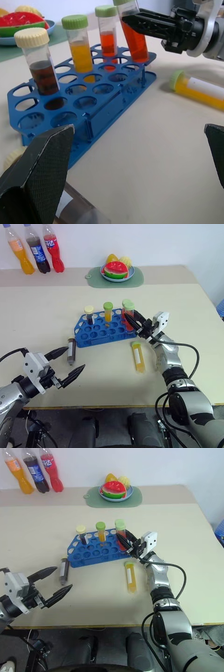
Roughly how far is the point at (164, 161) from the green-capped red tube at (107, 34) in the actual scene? Approximately 22.3 cm.
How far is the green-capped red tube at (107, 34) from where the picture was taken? Its depth is about 31.6 cm.
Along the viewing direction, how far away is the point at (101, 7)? That's 29.9 cm.
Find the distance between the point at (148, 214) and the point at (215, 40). About 26.0 cm, straight-line.
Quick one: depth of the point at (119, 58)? I'd say 33.1 cm.
